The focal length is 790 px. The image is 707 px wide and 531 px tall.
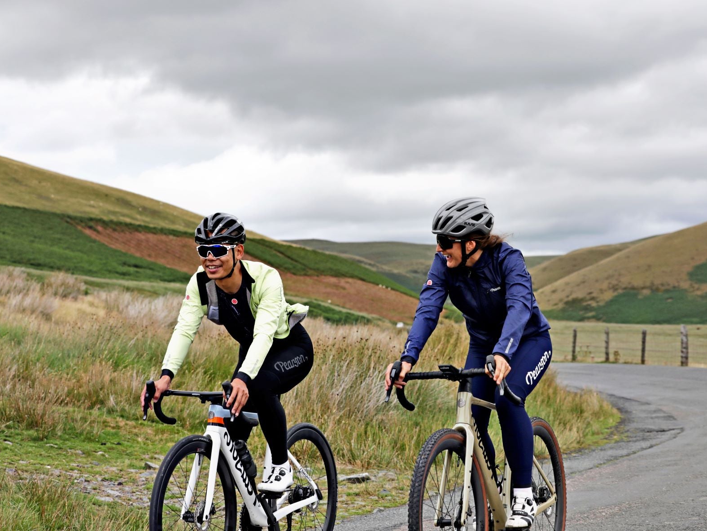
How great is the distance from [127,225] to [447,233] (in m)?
67.8

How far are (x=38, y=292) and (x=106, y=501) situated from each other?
15.9m

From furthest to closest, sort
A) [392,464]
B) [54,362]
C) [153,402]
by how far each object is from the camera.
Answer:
[54,362], [392,464], [153,402]

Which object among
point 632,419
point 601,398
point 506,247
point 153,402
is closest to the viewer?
point 153,402

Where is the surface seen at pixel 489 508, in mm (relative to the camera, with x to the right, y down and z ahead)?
(806, 1443, 4690)

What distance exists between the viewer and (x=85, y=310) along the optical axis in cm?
2053

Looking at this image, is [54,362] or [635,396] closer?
[54,362]

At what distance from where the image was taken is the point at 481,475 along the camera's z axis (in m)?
4.54

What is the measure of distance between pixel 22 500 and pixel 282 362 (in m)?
2.02

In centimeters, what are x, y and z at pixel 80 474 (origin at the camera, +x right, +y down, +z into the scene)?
(-235, 180, 682)

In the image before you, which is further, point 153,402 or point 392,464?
point 392,464

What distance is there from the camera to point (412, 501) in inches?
163

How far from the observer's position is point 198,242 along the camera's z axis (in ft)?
15.6

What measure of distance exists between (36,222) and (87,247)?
340 inches

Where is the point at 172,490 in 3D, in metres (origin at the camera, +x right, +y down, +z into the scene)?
(-1.01, 1.26, 4.42)

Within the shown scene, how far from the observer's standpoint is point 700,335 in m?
68.8

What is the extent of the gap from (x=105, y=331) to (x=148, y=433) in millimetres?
3843

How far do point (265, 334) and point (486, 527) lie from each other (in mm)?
1664

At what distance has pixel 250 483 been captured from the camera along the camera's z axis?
4493 mm

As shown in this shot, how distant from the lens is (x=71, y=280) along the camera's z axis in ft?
83.6

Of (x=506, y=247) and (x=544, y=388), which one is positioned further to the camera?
(x=544, y=388)

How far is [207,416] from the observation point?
32.6 ft

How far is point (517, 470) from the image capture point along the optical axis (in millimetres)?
4803
